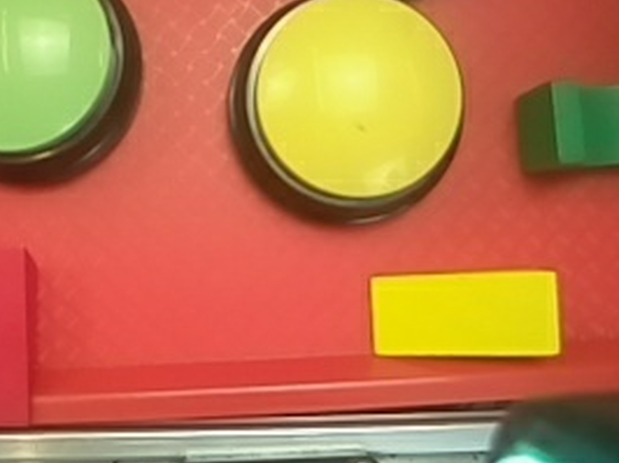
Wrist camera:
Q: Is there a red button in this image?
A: no
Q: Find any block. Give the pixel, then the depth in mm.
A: 613,122, 294 millimetres
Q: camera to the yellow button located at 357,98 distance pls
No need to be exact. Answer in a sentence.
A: Looking through the camera, the yellow button located at 357,98 is about 269 millimetres away.
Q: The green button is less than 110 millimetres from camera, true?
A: no
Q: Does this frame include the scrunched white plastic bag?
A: no
